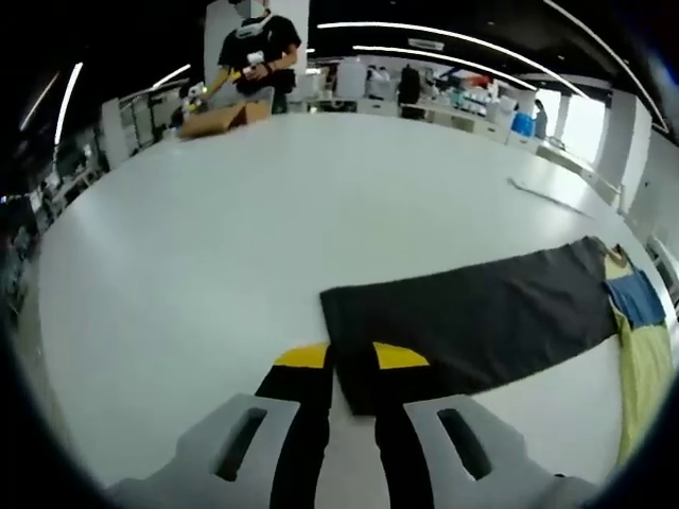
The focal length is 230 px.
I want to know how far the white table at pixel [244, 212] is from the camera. Maybe 24.5 cm.
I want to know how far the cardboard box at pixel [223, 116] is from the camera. Maybe 62.4 cm.
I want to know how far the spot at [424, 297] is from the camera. Maybe 15.0 cm.
